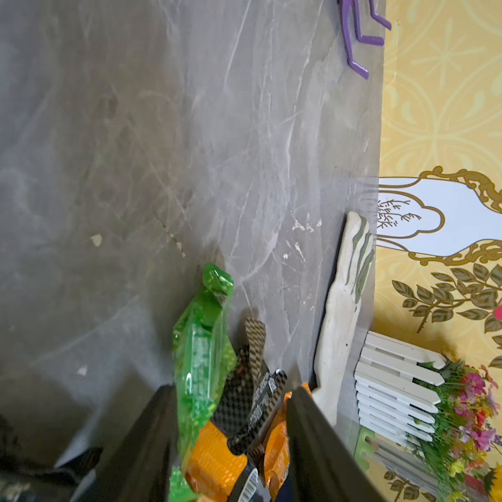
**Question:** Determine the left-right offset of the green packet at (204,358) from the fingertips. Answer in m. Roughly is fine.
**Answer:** Just about 0.01 meters to the left.

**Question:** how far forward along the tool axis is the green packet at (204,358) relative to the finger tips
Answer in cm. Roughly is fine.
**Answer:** Approximately 3 centimeters.

